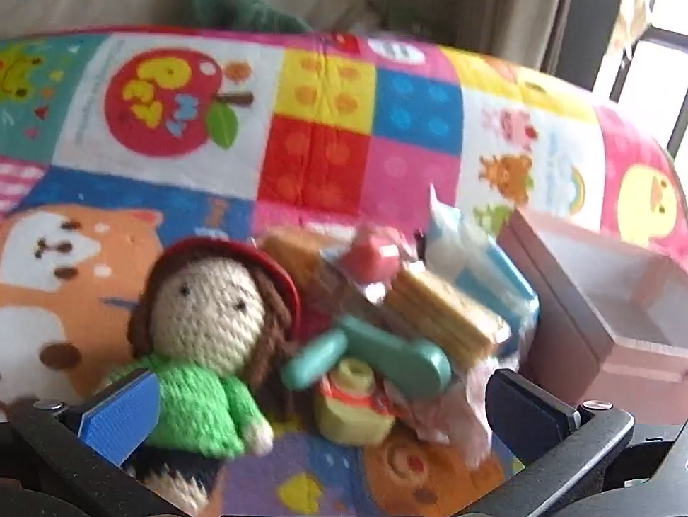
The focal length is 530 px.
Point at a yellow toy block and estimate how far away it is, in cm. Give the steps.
Pixel: (351, 401)
Edge pixels: (330, 371), (367, 446)
Apparent size = sqrt((367 - 330)^2 + (446 - 371)^2) = 84 px
Actual size: about 4.3 cm
Distance = focal length * actual size / apparent size = 530 * 4.3 / 84 = 27.1 cm
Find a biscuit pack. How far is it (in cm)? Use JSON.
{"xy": [432, 306], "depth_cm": 27.9}
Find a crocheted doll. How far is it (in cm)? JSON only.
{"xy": [206, 338], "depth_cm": 22.5}
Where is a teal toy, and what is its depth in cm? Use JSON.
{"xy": [375, 355], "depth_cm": 26.9}
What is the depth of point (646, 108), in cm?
275.7
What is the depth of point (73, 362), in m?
0.252
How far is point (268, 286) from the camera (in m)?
0.250
